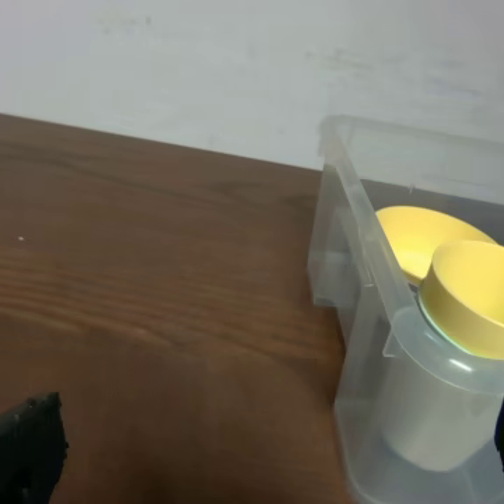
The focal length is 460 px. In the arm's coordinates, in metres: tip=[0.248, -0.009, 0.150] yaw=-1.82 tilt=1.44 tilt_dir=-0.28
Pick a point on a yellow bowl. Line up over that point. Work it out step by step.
Yellow bowl: pixel (500, 301)
Spot straight below the gripper: below the image
Error right in the image ≈ 0.135 m
Error up in the image ≈ 0.125 m
Image right, in the arm's axes = (cos(yaw), sin(yaw)) = (cos(-1.82), sin(-1.82)) = (-0.247, -0.969)
Image up, in the arm's axes = (-sin(yaw), cos(yaw)) = (0.969, -0.247)
Move = error right * image right + error up * image up = 0.135 * (-0.247, -0.969) + 0.125 * (0.969, -0.247) = (0.088, -0.162) m
New position = tip + move = (0.248, -0.009) + (0.088, -0.162) = (0.336, -0.171) m
Distance to move = sqrt(0.088^2 + (-0.162)^2) = 0.184 m
Lined up to begin with (within 0.02 m)? 0.184 >= 0.02, so no
